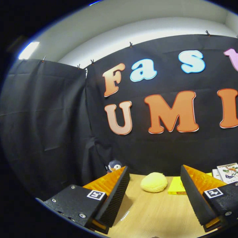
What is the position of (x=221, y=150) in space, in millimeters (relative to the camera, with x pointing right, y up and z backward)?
(624, -233, -428)

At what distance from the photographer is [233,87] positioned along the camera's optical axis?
0.354 m

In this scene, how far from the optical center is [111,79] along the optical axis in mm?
1010

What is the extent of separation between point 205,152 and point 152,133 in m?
0.409

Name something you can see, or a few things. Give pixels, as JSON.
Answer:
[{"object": "bright light", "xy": [28, 50]}, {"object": "light wooden table", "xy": [155, 211]}]

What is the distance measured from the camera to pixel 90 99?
1235mm

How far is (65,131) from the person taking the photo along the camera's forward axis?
3.254 feet

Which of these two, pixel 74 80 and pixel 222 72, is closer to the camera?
pixel 222 72

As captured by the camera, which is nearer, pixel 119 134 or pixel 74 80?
pixel 119 134

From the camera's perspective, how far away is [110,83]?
101.6 cm

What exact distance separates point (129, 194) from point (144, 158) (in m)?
0.374

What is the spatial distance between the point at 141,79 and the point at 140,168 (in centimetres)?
85.5

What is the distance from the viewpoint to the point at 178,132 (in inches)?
24.63

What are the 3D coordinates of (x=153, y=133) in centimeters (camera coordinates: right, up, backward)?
(24.5, -12.2, -74.4)

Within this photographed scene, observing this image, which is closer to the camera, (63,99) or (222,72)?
(222,72)

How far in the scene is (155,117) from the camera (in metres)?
0.728

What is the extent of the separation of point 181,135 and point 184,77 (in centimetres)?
45.5

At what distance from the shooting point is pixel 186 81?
568 mm
